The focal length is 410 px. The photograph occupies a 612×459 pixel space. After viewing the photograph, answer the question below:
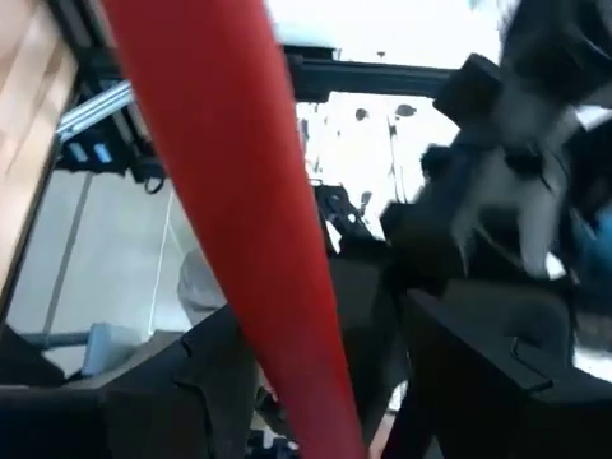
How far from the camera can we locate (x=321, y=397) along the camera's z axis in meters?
0.089

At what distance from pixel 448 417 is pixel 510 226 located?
0.246 ft

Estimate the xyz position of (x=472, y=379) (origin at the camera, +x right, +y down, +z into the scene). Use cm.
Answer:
(2.9, 2.6, 7.3)

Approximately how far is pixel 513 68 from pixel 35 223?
481 millimetres

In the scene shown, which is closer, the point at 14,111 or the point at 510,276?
the point at 510,276

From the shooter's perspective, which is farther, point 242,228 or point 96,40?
point 96,40

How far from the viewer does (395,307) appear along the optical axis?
0.141 m

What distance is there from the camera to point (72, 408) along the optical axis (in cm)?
3.5

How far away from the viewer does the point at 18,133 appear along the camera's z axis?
16.49 inches

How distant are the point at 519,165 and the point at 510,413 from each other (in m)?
0.120

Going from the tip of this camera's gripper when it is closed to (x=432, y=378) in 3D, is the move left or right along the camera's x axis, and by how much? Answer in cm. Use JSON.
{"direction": "right", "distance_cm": 1.9}

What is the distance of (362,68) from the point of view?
570 mm

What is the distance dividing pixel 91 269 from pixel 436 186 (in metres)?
2.628

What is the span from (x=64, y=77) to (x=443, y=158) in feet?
1.689

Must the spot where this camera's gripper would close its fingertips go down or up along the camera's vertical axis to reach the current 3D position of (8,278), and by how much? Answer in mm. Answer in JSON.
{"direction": "down", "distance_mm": 30}

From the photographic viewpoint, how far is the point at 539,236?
5.54 inches

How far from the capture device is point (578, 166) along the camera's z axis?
18.6 centimetres

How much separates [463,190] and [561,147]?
60 mm

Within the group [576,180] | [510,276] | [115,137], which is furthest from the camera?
[115,137]

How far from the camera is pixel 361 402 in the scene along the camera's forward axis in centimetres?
11.5

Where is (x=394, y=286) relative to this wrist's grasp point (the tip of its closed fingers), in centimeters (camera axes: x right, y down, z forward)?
(2.2, -0.1, 3.2)

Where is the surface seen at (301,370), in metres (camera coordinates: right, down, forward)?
(-0.001, 0.028, 0.083)

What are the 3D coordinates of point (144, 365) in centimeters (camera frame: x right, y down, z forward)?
(-2.6, 2.2, 6.5)

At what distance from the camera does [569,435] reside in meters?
0.051

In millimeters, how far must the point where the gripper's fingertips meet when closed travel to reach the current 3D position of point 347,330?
18

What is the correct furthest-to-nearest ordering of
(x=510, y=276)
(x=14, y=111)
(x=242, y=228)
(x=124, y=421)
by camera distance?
1. (x=14, y=111)
2. (x=510, y=276)
3. (x=242, y=228)
4. (x=124, y=421)
